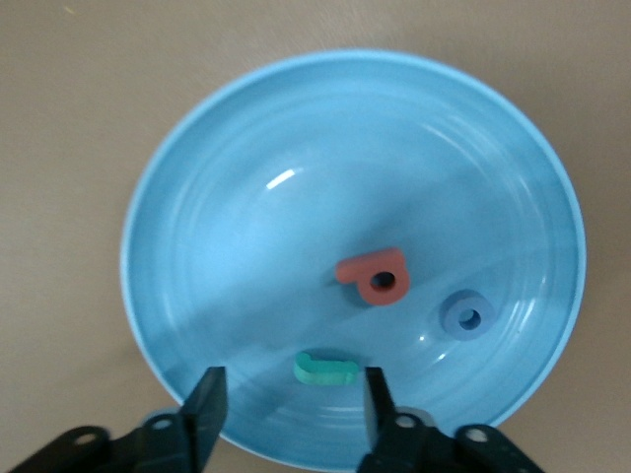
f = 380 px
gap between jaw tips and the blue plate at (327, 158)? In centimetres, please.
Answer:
Estimated at 9.9 centimetres.
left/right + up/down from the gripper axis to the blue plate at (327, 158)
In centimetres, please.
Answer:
You'd move 1.4 centimetres right and 9.8 centimetres up.
